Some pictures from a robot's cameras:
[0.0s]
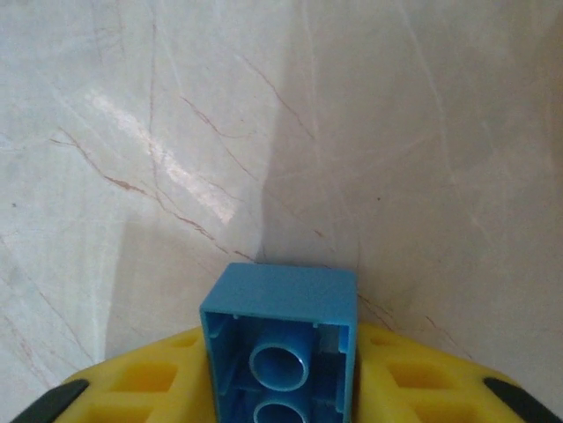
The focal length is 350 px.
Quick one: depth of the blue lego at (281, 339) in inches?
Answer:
2.8 inches
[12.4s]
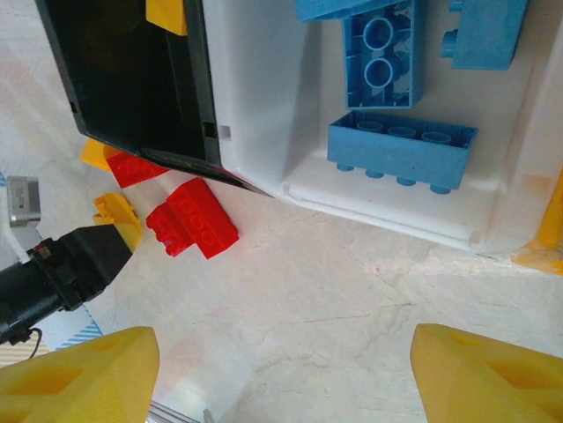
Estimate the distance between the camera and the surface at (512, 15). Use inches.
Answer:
4.6 inches
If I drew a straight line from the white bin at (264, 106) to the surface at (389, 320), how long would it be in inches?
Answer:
7.0 inches
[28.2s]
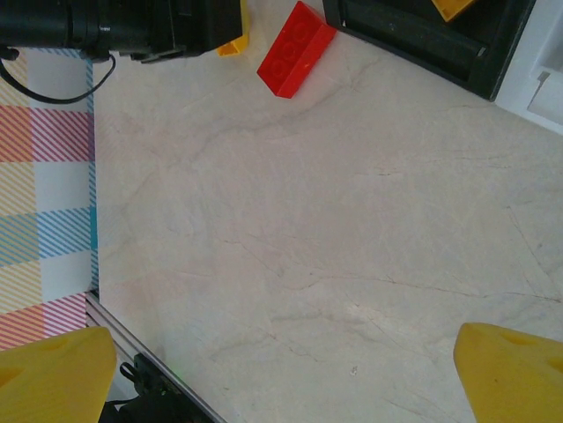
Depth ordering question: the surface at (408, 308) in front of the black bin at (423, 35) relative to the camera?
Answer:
no
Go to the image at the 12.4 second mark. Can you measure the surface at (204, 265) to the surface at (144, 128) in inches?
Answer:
6.1 inches
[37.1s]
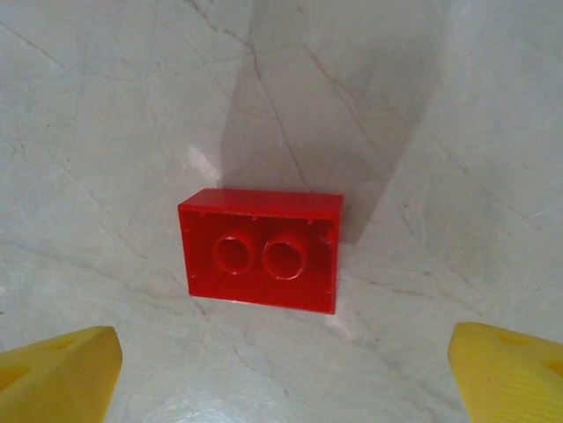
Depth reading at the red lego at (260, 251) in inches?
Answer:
4.4 inches
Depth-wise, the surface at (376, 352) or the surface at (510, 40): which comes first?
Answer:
the surface at (510, 40)
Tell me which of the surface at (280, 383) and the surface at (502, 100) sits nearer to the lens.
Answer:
the surface at (502, 100)
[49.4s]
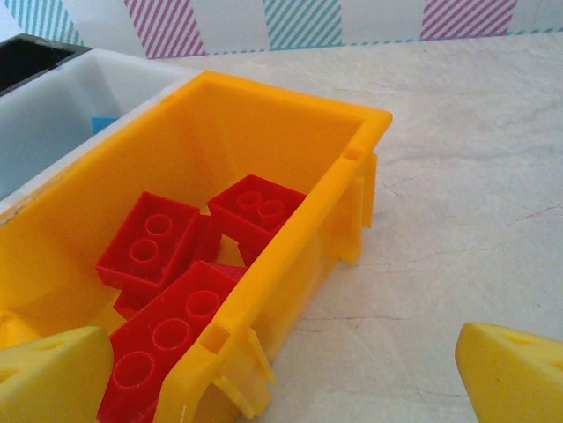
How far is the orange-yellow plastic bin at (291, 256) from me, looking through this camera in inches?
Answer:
4.5 inches
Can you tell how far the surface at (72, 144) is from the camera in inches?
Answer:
10.3 inches
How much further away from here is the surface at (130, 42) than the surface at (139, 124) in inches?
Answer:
10.9 inches
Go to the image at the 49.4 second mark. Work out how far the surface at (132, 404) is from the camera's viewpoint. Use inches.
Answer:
4.1 inches
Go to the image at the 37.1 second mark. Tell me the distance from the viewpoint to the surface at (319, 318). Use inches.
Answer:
5.2 inches
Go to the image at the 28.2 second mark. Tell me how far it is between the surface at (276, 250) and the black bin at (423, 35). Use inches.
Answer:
8.4 inches
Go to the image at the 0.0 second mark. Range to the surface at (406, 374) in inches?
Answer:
2.7 inches
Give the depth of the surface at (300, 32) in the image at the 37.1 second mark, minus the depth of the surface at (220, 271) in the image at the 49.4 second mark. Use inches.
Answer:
-1.7 inches
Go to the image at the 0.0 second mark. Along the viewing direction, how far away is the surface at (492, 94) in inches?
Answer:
2.6 inches
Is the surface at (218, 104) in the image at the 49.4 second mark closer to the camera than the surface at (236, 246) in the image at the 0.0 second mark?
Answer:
no
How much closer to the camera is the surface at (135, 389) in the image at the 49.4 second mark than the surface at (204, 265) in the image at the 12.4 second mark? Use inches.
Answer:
9.8 inches
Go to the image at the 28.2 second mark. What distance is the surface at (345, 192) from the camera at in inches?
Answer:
10.9 inches
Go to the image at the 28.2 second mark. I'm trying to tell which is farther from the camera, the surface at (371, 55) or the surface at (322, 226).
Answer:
the surface at (322, 226)
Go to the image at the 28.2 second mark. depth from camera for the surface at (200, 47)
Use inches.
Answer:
10.5 inches
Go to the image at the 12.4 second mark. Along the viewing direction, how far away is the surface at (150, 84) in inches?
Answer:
9.7 inches
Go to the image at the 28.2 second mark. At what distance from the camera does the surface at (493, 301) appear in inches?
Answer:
8.5 inches
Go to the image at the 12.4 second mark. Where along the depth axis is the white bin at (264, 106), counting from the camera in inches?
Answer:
6.4 inches
